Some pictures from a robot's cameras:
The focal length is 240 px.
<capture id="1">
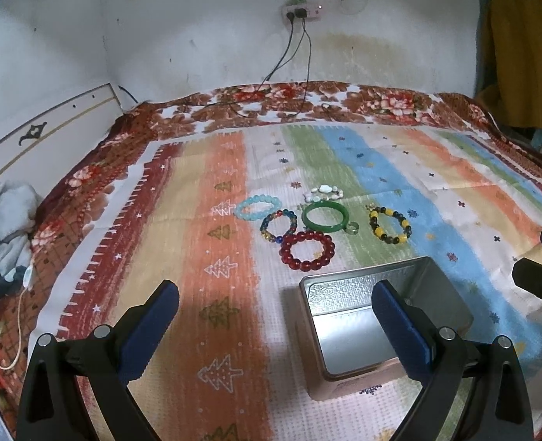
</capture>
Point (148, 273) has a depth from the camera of 28.8 cm.
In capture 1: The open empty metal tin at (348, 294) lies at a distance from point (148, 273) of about 25.2 cm.
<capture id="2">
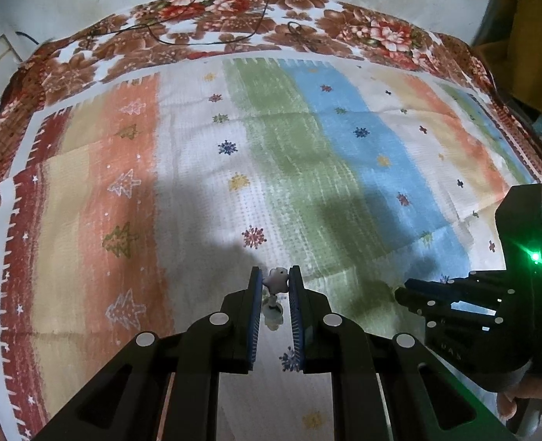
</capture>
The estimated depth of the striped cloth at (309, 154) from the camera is 27.8 cm.
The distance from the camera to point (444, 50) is 58.5 cm.
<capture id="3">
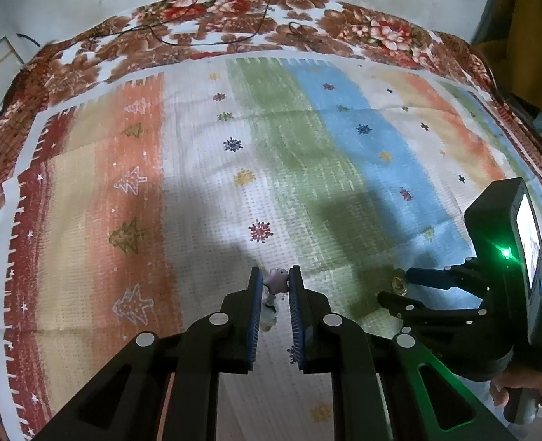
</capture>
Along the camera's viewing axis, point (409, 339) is 6.1 cm out.
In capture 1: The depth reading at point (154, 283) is 27.4 cm.
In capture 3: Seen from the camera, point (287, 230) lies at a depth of 22.8 cm.
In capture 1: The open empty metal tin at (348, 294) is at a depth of 21.8 cm.
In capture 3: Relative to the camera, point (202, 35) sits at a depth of 42.8 cm.
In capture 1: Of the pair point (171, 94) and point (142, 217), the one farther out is point (171, 94).
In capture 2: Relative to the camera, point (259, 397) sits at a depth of 15.4 cm.
